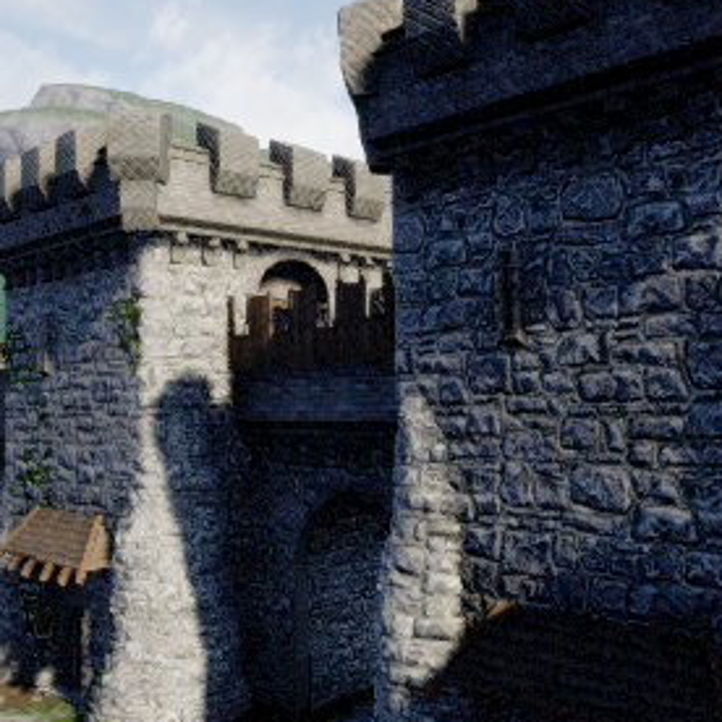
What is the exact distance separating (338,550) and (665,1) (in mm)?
18759

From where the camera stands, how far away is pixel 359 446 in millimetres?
22920

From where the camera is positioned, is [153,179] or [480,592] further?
[153,179]

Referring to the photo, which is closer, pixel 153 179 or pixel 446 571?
pixel 446 571

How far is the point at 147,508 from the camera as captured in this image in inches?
997

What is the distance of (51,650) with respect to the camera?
30.0m

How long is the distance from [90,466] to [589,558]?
18154 mm

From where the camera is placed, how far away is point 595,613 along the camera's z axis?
45.2ft

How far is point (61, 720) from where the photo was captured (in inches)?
1061

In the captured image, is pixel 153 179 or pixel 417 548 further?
pixel 153 179

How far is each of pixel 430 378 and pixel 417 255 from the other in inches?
98.9

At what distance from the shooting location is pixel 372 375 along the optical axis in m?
22.3

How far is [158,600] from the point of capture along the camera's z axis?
24892mm

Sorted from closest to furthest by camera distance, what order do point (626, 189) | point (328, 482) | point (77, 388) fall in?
point (626, 189) → point (328, 482) → point (77, 388)

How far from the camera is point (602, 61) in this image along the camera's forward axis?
13.1 m

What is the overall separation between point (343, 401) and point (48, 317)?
1177 centimetres

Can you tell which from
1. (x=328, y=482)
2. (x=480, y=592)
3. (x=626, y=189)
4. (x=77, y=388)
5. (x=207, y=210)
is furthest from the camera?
(x=77, y=388)

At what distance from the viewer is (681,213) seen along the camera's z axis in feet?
41.0

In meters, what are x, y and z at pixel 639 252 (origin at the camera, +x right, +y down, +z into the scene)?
(4.58, -1.80, 13.09)

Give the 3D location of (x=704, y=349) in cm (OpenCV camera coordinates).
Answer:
(533, -19, 1219)

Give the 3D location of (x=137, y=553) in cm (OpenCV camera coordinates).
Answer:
(-583, 525, 2511)

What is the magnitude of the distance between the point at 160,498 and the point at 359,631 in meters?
7.22

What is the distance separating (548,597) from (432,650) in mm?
2798
